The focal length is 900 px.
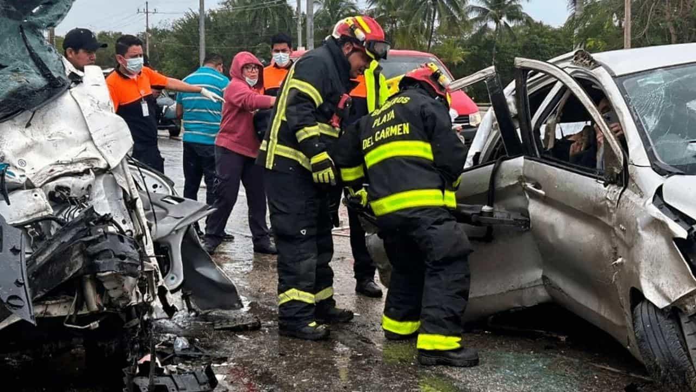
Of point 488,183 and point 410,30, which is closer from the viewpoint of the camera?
point 488,183

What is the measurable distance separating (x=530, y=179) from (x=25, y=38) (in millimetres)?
2760

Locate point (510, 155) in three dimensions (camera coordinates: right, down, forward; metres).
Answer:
(0.96, -0.23, 5.31)

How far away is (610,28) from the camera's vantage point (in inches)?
1519

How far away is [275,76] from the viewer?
26.2 feet

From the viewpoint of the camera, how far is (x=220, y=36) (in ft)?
221

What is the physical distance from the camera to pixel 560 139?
5184mm

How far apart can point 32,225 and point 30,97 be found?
77cm

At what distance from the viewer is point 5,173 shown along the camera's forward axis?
3914 mm

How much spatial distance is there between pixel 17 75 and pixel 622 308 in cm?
307

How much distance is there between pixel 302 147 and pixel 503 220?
1208 millimetres

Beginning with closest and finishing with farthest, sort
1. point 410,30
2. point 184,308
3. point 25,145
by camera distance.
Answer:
point 25,145, point 184,308, point 410,30

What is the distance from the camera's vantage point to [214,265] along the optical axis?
210 inches

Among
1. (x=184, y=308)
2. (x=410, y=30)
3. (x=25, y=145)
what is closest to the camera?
(x=25, y=145)

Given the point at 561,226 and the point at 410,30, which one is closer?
the point at 561,226

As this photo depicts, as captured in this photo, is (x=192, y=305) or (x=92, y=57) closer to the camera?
(x=192, y=305)

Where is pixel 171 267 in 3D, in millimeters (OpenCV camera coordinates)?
(-929, 376, 4758)

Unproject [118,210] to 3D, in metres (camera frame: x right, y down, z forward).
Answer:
(-1.07, 0.07, 4.21)

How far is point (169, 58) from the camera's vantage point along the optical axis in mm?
64188

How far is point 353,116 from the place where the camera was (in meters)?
6.82

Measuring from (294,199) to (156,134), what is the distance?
8.76 ft

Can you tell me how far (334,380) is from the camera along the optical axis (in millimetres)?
4535

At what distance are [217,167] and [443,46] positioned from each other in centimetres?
4272
